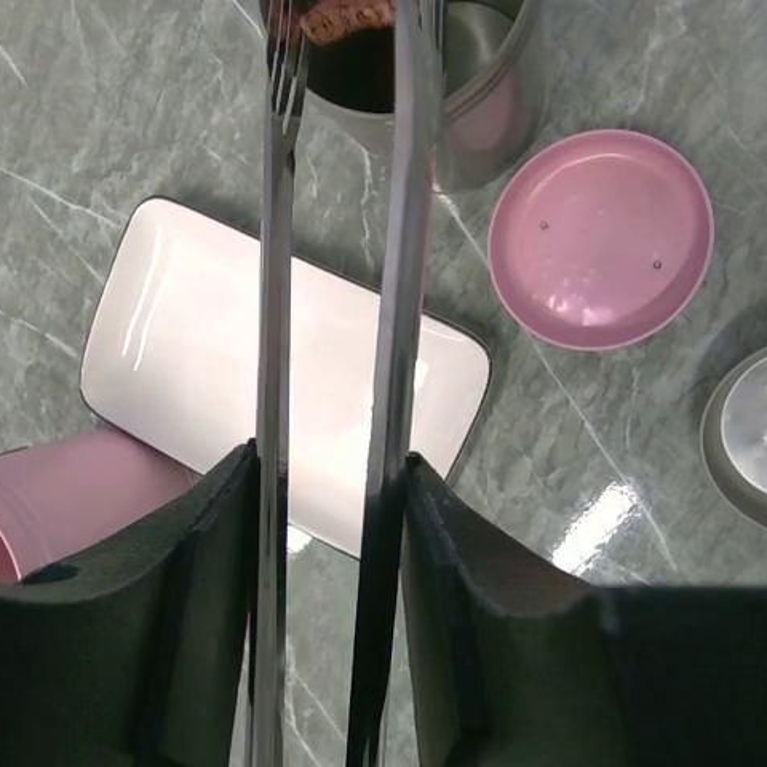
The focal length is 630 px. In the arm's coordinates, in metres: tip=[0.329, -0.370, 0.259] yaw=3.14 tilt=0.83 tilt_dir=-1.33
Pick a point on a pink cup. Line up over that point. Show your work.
Pink cup: pixel (5, 515)
Spot straight below the gripper: (448, 387)
Offset right in the picture ≈ -0.199 m
Offset up in the picture ≈ -0.059 m
Picture right, in the arm's axes = (cos(yaw), sin(yaw)) = (cos(3.14), sin(3.14)) = (-1.000, 0.002)
Picture up, in the arm's axes = (-sin(yaw), cos(yaw)) = (-0.002, -1.000)
Move = offset right × picture right + offset up × picture up = -0.199 × (-1.000, 0.002) + (-0.059) × (-0.002, -1.000) = (0.199, 0.059) m
Target = tip + move = (0.329, -0.370) + (0.199, 0.059) = (0.528, -0.311) m
Length of the move = √(0.199² + 0.059²) = 0.208 m
Lined up already (within 0.02 m)? 0.208 ≥ 0.02, so no
